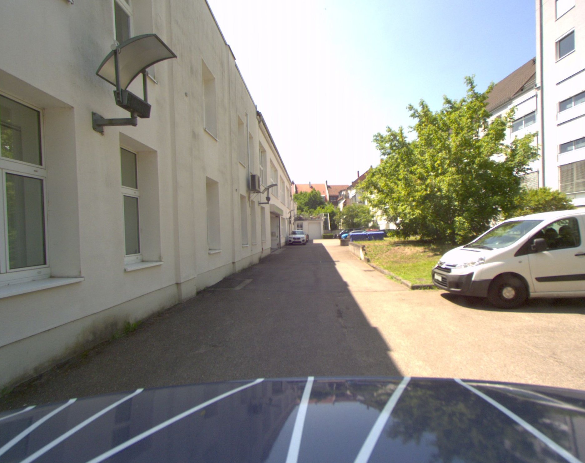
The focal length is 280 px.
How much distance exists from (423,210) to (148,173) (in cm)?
1085

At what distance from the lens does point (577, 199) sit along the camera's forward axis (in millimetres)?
18809

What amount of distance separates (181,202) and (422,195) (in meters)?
11.6

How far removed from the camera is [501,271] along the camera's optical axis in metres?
5.06

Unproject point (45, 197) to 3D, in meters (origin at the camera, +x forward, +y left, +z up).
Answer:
(3.93, 3.18, 0.44)

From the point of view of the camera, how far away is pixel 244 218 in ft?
44.7

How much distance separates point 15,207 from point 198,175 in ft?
14.4

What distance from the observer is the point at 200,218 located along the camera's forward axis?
8.18 meters

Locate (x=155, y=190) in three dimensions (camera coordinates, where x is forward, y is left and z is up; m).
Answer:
(5.95, 2.73, 0.83)

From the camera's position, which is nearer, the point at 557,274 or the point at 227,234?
the point at 557,274

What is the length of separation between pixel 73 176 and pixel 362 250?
1298 centimetres

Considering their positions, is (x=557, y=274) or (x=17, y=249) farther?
(x=557, y=274)

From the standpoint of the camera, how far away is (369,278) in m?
10.2

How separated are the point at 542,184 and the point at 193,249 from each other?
26.8 m

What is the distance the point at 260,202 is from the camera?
1705 cm

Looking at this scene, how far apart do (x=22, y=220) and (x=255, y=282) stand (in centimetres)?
665

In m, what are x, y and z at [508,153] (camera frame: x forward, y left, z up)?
(10.78, -8.60, 3.09)

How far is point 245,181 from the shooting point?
44.9 ft

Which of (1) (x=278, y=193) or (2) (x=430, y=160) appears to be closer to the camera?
(2) (x=430, y=160)

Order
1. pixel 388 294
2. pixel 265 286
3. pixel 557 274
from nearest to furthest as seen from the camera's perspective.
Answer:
pixel 557 274 < pixel 388 294 < pixel 265 286

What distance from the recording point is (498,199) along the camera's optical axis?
11.4m

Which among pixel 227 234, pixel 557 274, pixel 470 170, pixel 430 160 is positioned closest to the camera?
pixel 557 274

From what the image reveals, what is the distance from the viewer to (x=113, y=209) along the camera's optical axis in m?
4.69
